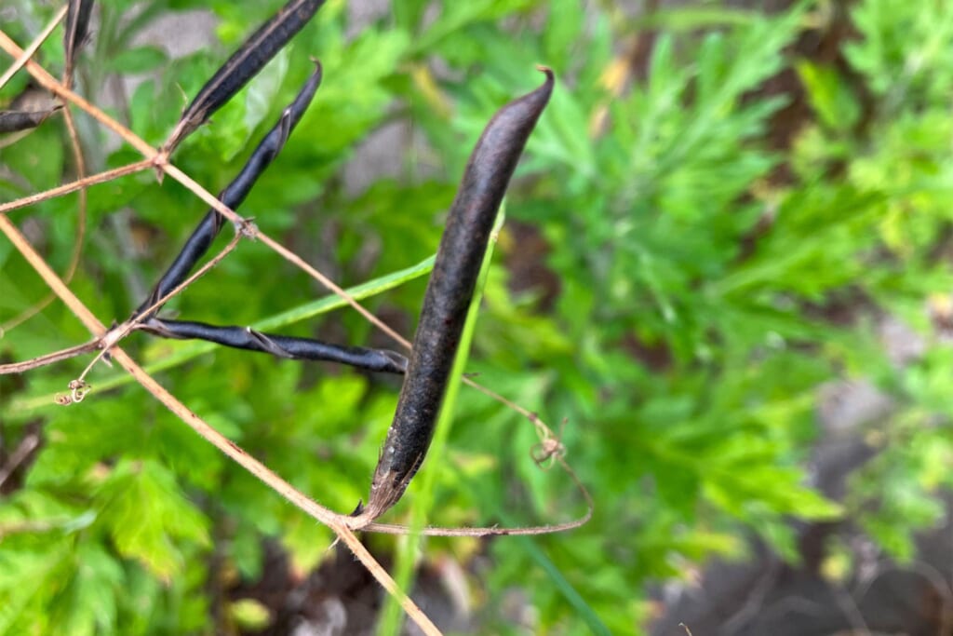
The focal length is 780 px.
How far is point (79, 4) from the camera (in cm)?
9.9
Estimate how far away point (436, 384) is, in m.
0.080
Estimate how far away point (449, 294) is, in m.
0.076
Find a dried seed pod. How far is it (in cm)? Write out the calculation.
Location: (449, 293)
Opposite edges: (369, 519), (542, 69)
Span in pixels = √((542 − 369)² + (519 − 69)²) = 482 px
Real span ≈ 4.7 cm
Distance = focal length × real span / span in pixels = 780 × 4.7 / 482 = 7.6 cm
